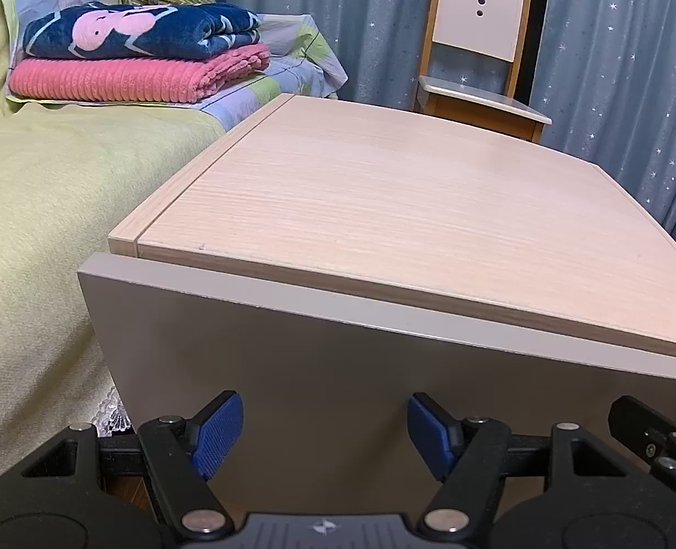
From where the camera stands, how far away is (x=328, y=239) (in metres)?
0.193

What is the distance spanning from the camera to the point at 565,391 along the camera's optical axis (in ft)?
0.452

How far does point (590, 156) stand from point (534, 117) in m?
0.648

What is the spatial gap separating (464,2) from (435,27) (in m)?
0.164

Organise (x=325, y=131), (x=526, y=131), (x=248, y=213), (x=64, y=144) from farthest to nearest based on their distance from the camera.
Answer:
(x=526, y=131), (x=64, y=144), (x=325, y=131), (x=248, y=213)

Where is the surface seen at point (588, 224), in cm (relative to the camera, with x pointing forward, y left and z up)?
(26.7, -18.4, 4.0)

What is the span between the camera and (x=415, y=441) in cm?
12.8

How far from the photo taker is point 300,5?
4.639 feet

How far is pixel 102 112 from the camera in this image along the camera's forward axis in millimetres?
616

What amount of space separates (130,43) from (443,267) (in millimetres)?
777

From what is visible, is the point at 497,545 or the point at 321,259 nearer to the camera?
the point at 497,545

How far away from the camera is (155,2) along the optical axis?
0.946m

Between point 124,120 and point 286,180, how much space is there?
0.489 meters

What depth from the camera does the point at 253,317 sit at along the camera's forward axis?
14.1 centimetres

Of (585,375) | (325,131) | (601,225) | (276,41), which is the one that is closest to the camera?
(585,375)

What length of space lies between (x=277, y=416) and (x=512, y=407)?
0.314ft

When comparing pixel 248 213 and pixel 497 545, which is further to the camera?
pixel 248 213

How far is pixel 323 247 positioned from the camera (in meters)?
0.187

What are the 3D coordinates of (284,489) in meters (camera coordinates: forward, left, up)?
(0.196, 0.028, -0.112)

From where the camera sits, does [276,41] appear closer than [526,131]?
No

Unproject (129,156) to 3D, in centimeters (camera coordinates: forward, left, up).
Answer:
(45.2, 25.4, 14.9)

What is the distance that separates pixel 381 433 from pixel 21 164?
1.657ft

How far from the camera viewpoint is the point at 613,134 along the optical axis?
59.83 inches
